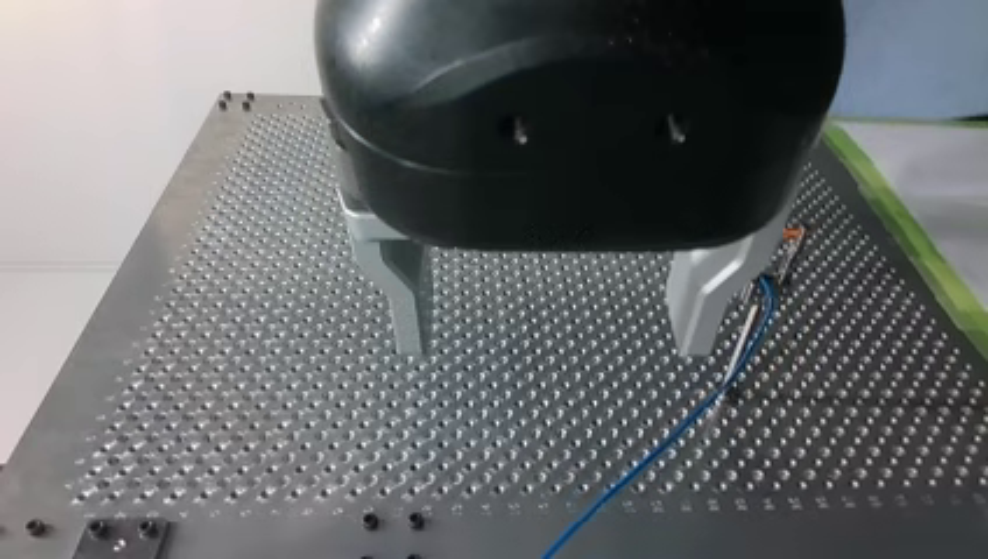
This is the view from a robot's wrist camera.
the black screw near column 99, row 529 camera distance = 451 millimetres
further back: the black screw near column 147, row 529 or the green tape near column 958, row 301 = the green tape
